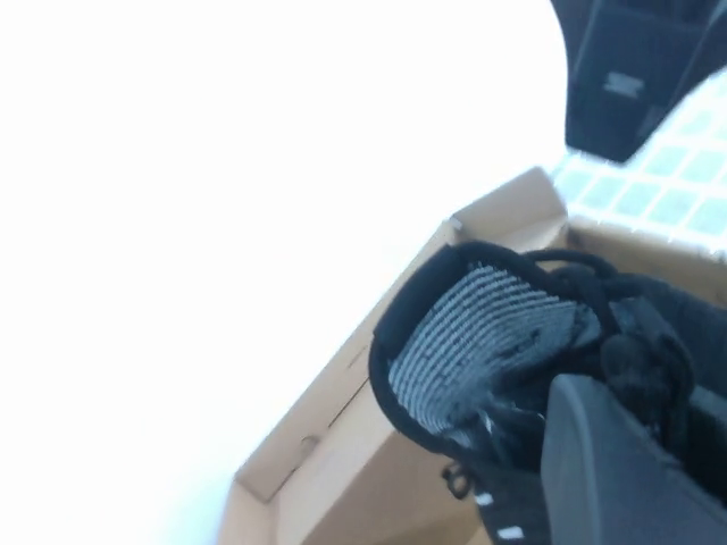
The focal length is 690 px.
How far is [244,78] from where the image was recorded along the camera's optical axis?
22.06 inches

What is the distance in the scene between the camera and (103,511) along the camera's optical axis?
60.3cm

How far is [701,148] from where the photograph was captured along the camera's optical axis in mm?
639

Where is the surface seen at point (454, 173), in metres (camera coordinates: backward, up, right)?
(-0.693, 0.116, 0.097)

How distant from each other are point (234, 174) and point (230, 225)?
0.044m

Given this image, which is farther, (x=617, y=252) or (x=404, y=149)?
(x=404, y=149)

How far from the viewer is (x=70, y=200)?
52.4 cm

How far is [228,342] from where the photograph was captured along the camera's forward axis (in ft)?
2.035

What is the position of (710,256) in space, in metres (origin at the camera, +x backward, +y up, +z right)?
(-0.394, 0.018, 0.199)

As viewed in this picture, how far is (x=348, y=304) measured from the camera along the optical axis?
2.207ft

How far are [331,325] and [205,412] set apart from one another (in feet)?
0.468

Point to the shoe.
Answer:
[489, 342]

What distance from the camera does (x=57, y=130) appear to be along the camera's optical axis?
50.6cm

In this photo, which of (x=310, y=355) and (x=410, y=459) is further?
(x=310, y=355)

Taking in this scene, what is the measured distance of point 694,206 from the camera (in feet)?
1.972

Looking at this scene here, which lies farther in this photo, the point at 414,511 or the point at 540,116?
the point at 540,116

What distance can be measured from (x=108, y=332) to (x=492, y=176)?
0.404 metres

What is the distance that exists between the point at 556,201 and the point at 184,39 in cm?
30.5
